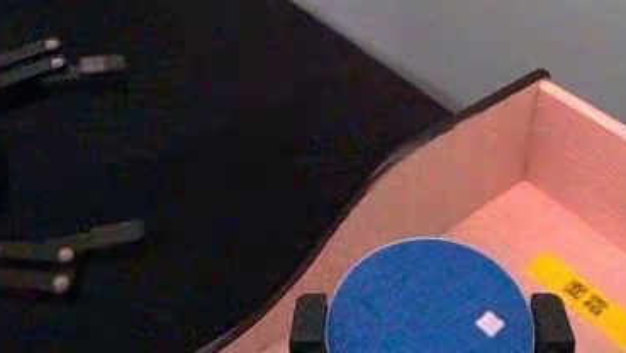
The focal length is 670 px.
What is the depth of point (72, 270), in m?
0.233
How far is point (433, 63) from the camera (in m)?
0.482
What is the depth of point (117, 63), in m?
0.278
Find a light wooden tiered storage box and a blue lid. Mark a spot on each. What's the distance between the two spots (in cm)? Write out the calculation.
Light wooden tiered storage box: at (535, 177), depth ≈ 29.5 cm
Blue lid: at (430, 328), depth ≈ 15.1 cm
Gap in the image plane ≈ 5.7 cm
Depth gap = 29.5 − 15.1 = 14.4 cm
Distance = √(gap in the image plane² + depth gap²) = √(5.7² + 14.4²) = 15.5 cm
